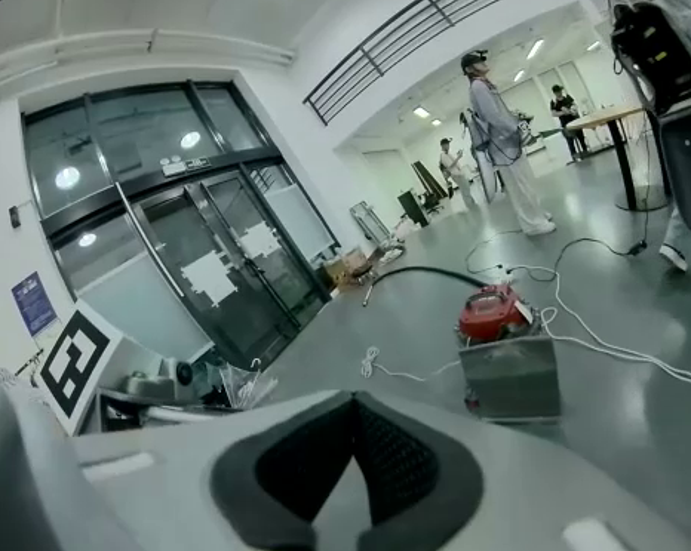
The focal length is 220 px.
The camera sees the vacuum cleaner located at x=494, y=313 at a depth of 62.5 centimeters.
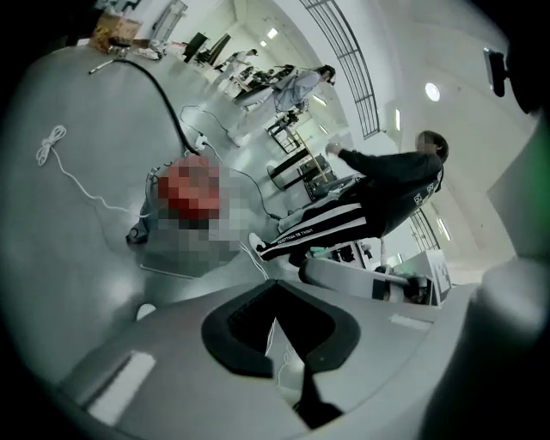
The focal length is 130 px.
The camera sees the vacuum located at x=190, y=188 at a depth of 34.2 centimeters.
